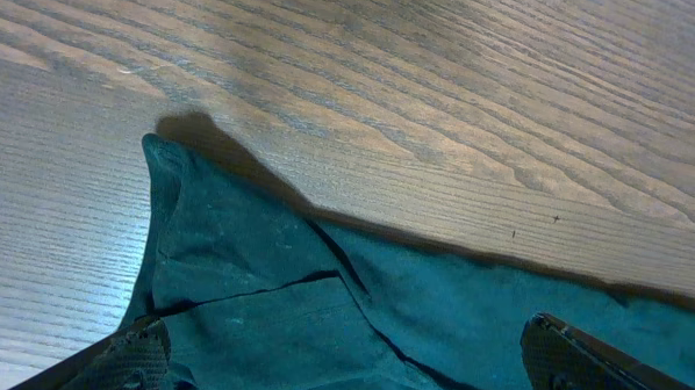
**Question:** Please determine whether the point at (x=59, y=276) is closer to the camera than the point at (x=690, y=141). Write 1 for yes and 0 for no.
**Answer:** 1

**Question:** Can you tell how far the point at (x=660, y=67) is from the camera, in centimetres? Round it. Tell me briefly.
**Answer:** Close to 29 cm.

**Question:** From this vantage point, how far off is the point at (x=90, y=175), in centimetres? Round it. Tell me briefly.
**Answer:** Close to 22 cm.

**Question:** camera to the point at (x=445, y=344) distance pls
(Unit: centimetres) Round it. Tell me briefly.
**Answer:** About 27 cm.

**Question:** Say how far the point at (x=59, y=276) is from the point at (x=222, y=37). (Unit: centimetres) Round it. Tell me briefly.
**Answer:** About 17 cm apart.

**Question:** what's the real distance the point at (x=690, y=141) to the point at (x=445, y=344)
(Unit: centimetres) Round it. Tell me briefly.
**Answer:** It's about 27 cm.

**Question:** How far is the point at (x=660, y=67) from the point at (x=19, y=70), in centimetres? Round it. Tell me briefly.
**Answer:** Estimated: 43 cm.

